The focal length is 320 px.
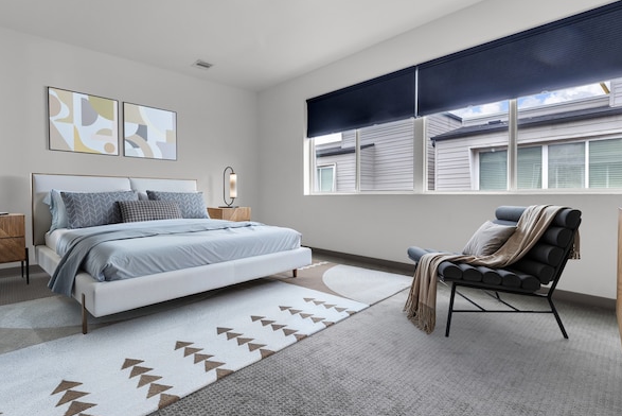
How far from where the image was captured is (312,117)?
17.1 ft

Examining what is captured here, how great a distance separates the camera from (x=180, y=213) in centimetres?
395

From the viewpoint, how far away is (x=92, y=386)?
59.8 inches

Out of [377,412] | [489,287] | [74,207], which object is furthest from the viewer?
[74,207]

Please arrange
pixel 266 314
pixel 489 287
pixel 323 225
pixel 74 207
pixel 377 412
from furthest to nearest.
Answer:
1. pixel 323 225
2. pixel 74 207
3. pixel 266 314
4. pixel 489 287
5. pixel 377 412

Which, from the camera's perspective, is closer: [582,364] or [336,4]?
[582,364]

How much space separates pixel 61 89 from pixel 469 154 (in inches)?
196

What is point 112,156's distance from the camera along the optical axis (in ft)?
14.3

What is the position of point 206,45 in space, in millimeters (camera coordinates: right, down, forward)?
(-1368, -2113, 4156)

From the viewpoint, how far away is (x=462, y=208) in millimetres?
3532

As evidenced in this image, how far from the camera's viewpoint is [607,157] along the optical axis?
2852 millimetres

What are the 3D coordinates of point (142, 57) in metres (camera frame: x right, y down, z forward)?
(-2.37, -2.10, 4.46)

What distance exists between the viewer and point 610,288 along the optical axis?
9.01 ft

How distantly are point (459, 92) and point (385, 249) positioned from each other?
2.03 meters

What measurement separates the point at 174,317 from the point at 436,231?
287 centimetres

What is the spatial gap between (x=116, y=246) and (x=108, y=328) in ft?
1.85

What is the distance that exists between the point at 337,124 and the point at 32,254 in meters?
4.35

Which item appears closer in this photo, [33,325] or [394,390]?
[394,390]

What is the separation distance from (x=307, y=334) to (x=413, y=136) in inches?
113

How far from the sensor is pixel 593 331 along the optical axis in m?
2.28

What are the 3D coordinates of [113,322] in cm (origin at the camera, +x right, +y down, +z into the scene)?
(-144, 83, 229)

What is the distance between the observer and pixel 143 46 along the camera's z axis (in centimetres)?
412

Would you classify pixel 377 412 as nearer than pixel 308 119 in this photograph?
Yes
